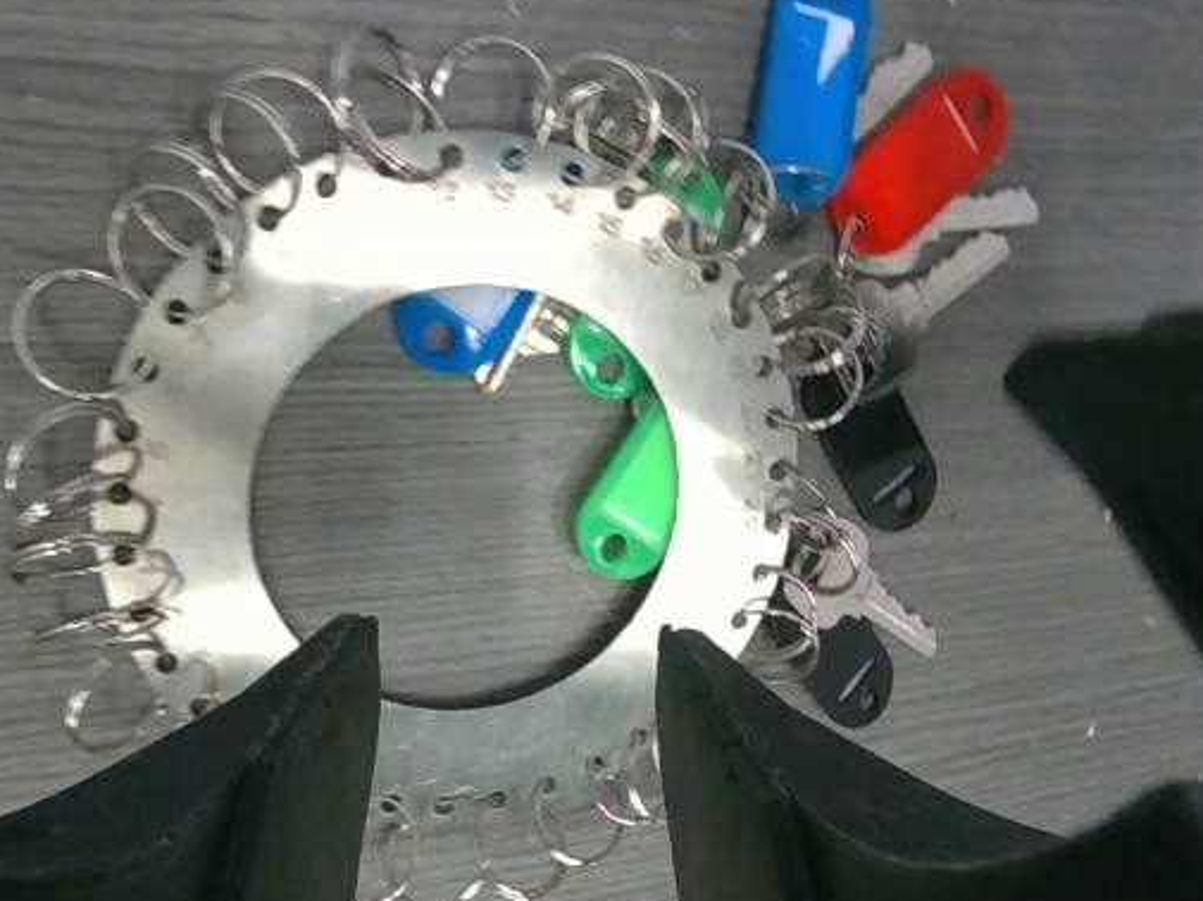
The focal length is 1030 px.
Is a leftward move in the image the correct choice for getting from the blue tag @ (811, 44) to the green tag @ (630, 489)?
yes
With sorted(objs, key=lambda o: -o.x), would the keys @ (889, 456) appear before or after a detection at the image's centre column?
before
Suppose this photo were printed on window glass so it reads correctly from indoors. Seen from indoors, is the green tag @ (630, 489) to the left or right of the red tag @ (930, 146)?
left
